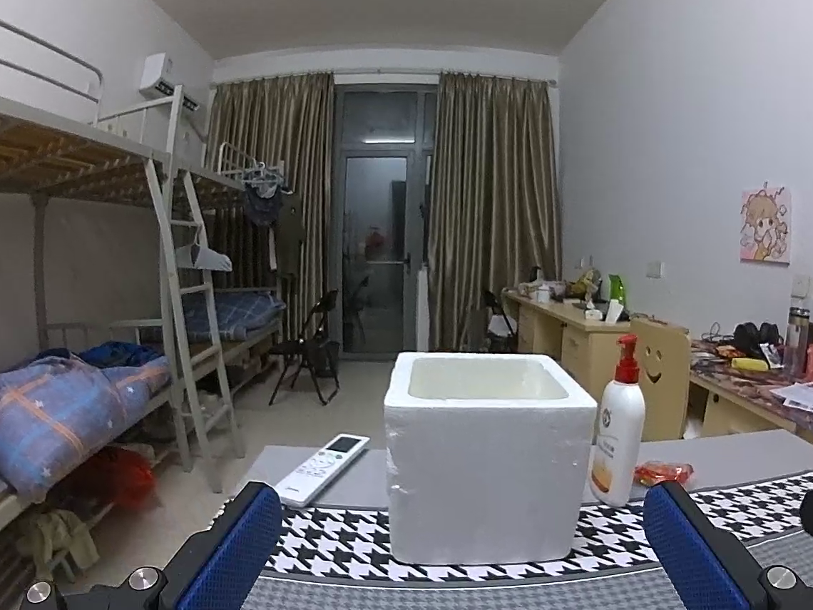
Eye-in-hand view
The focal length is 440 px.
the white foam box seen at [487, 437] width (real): 167 millimeters
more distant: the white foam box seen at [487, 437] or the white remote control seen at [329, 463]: The white remote control
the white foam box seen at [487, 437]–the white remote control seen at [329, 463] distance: 263 millimeters
